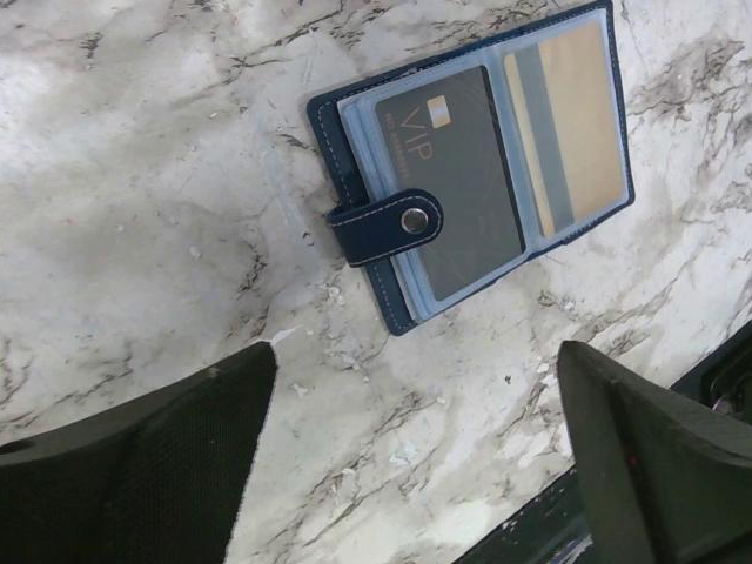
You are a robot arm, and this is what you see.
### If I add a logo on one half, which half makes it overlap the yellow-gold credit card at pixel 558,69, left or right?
Right.

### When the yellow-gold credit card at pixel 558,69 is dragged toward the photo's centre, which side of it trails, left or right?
Right.

